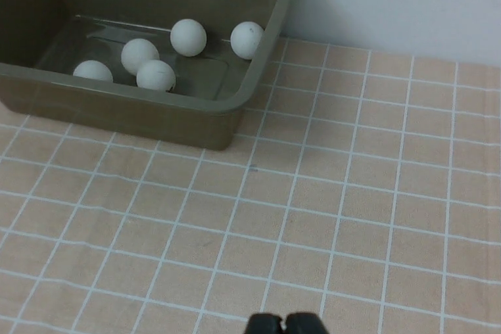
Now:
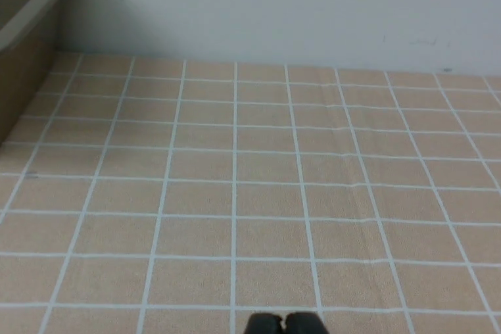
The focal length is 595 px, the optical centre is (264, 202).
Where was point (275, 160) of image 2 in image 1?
[431, 173]
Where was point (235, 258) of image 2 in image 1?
[388, 262]
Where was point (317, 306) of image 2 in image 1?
[440, 313]
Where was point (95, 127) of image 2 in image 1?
[297, 124]
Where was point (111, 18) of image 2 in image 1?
[314, 12]
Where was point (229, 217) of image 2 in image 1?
[388, 225]
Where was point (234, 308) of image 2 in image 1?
[383, 303]
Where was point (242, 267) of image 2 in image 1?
[392, 271]
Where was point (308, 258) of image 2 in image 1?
[441, 271]
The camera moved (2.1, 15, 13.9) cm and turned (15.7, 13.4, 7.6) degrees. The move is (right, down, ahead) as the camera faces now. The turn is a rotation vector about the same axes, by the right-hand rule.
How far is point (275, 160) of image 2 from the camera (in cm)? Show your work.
Match in image 1: (431, 173)
Lens distortion: small
Corrected for the turn = (431, 173) rotated by (-15.7, -13.4, -7.6) degrees = (295, 324)
Disparity in y = 324 − 160 = 164 px
Pixels from centre = 324 − 202 = 122 px
Depth = (focal length × move down − pixels from centre × move ahead) / disparity = (595 × 15 − 122 × 13.9) / 164 = (8925 − 1695.8) / 164 = 7229.2 / 164 = 44.1 cm
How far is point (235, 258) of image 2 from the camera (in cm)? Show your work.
Match in image 1: (388, 262)
Lens distortion: small
Corrected for the turn = (388, 262) rotated by (-15.7, -13.4, -7.6) degrees = (268, 424)
Disparity in y = 424 − 258 = 166 px
Pixels from centre = 424 − 202 = 222 px
Depth = (focal length × move down − pixels from centre × move ahead) / disparity = (595 × 15 − 222 × 13.9) / 166 = (8925 − 3085.8) / 166 = 5839.2 / 166 = 35.2 cm
